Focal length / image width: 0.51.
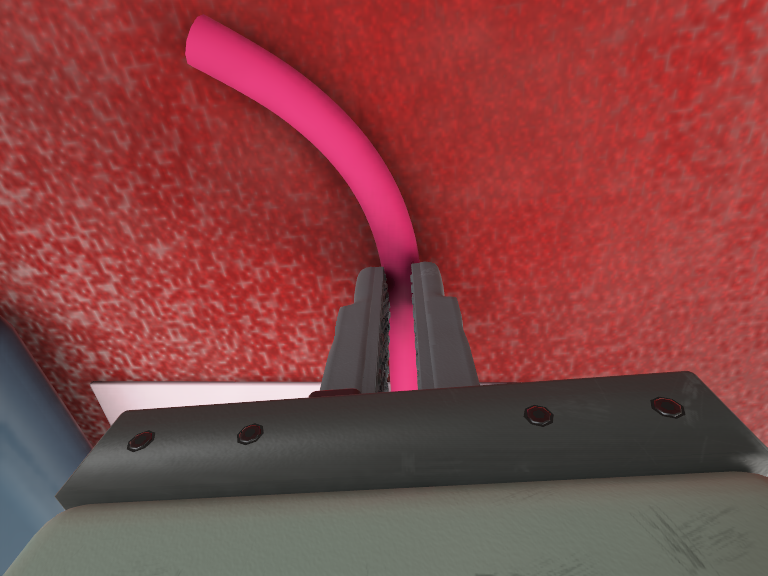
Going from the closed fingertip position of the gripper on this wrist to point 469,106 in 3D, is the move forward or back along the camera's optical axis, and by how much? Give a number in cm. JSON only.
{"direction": "back", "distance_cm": 2.0}

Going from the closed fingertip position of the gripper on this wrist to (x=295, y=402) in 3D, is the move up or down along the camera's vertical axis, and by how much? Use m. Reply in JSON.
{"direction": "down", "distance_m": 0.023}

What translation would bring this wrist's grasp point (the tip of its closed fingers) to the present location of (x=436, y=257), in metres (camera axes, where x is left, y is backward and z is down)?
(-0.016, -0.008, -0.012)

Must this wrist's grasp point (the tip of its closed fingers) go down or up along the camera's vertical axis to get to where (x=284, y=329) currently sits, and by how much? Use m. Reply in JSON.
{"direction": "down", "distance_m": 0.021}

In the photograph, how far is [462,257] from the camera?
172mm

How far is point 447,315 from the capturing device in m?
0.121

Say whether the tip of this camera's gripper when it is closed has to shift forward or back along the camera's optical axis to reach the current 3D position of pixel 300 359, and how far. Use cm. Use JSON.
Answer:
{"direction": "forward", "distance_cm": 3.9}

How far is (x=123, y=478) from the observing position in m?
0.067

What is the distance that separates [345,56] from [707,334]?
0.196m

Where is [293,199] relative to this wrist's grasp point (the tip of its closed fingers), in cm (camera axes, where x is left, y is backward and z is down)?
(4.3, 0.1, -3.5)

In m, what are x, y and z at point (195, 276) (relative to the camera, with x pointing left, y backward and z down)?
(0.086, -0.183, -0.005)

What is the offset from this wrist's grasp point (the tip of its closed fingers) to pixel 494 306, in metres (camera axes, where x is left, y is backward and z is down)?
(-0.044, -0.019, 0.009)

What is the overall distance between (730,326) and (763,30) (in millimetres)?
118

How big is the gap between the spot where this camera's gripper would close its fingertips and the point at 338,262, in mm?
31

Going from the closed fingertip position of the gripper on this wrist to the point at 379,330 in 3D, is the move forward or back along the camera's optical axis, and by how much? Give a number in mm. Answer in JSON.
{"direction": "back", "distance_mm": 44}

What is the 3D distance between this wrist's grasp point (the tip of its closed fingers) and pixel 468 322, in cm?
4.4

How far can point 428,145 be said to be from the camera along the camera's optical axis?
150 millimetres

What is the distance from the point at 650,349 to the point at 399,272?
128 mm

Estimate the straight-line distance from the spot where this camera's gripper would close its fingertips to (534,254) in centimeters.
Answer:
5.9

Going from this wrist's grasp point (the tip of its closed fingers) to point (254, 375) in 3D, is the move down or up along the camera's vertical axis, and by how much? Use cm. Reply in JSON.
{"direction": "down", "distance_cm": 4.7}
